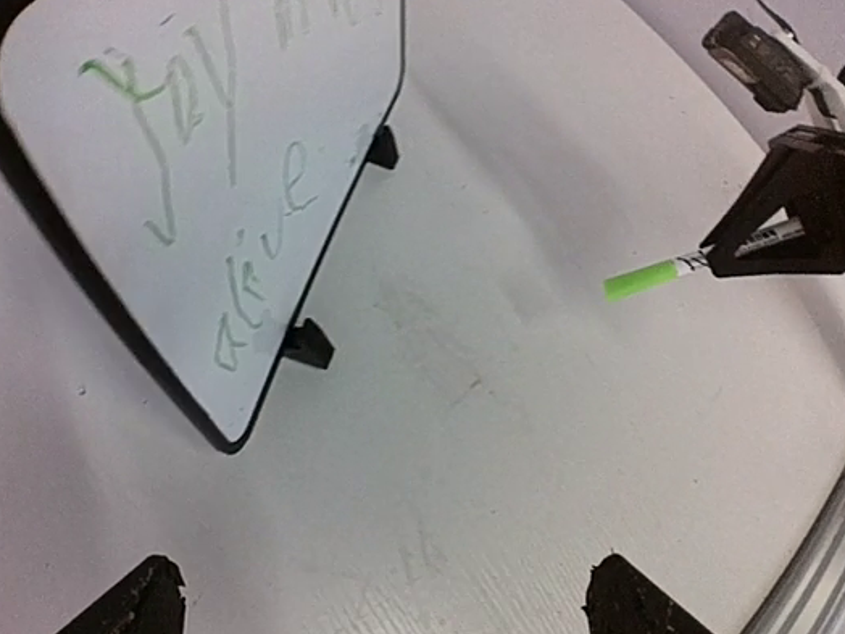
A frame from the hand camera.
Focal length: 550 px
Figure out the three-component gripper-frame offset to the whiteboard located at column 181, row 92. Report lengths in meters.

0.058 to the left, 0.082 up and 0.086 forward

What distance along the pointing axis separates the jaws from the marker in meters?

0.199

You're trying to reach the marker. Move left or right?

right

